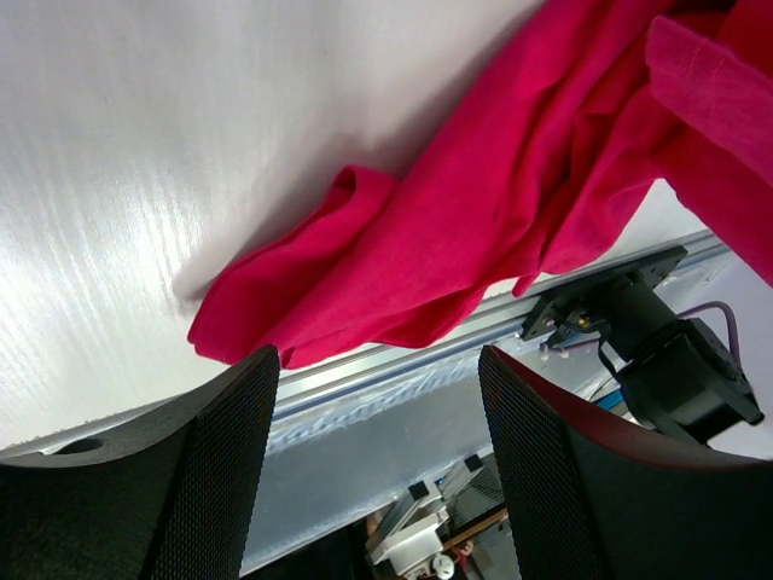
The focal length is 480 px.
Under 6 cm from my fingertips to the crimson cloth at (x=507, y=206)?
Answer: no
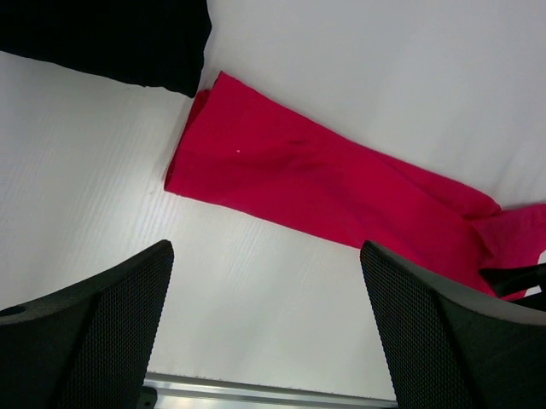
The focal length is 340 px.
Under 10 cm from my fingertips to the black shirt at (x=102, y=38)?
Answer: no
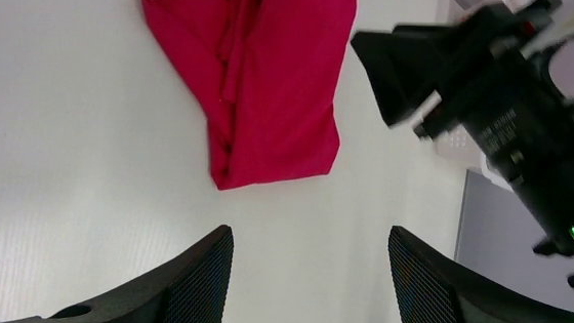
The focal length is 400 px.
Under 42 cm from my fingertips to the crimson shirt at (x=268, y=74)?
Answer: yes
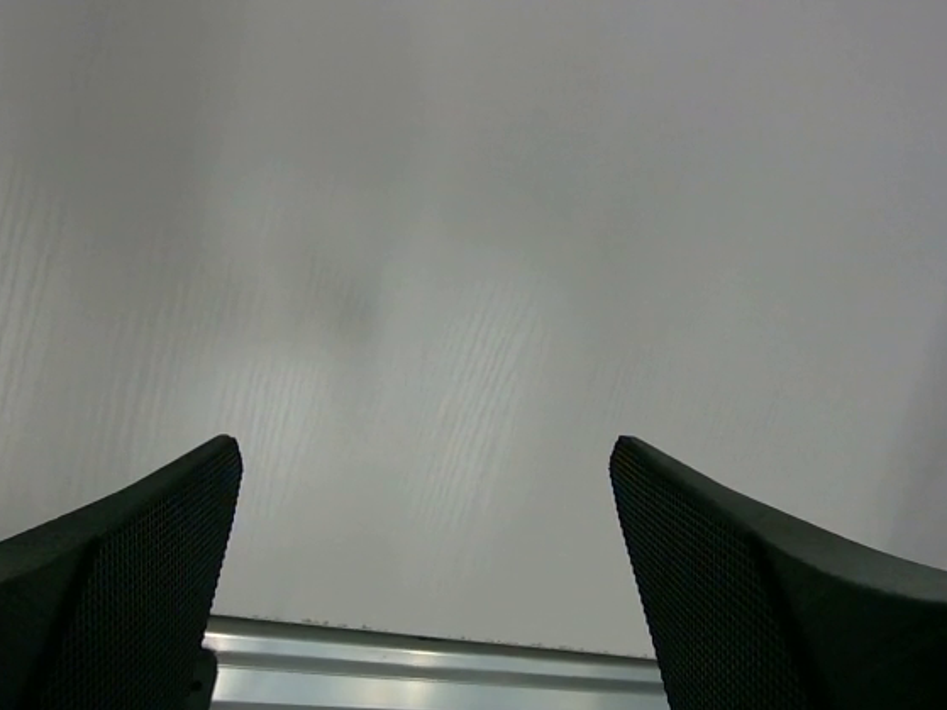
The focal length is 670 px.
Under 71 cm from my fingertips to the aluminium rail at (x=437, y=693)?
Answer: yes
